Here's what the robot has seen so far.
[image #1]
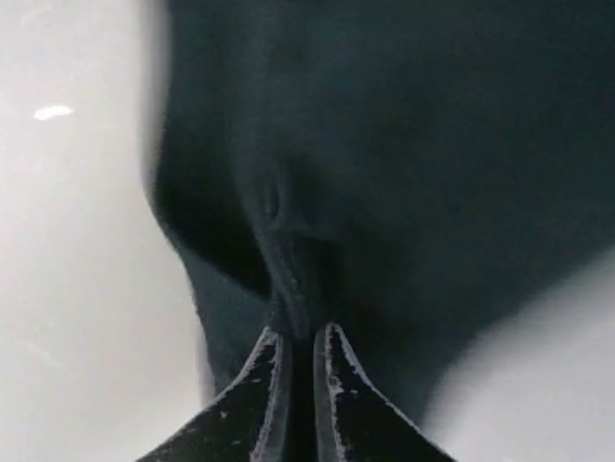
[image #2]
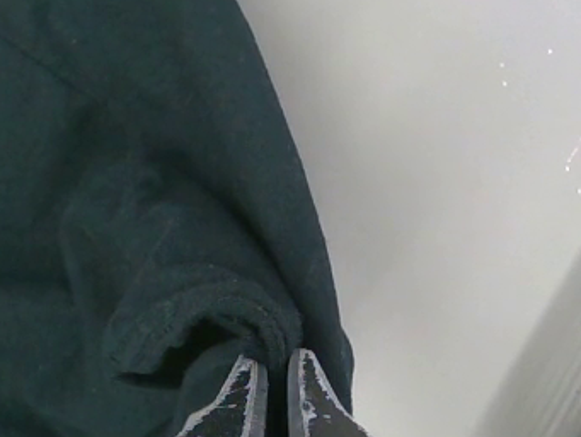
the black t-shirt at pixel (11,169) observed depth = 10.7 in.
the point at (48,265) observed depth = 10.6 in.
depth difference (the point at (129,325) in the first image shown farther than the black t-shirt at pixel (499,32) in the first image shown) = 1.4 in.
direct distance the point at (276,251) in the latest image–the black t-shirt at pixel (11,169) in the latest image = 5.1 in.
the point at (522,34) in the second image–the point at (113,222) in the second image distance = 8.1 in.
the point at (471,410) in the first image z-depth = 7.5 in.
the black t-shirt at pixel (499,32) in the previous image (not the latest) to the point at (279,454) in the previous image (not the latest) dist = 4.3 in.
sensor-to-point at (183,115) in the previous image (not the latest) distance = 6.3 in.
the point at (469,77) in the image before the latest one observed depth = 6.1 in.
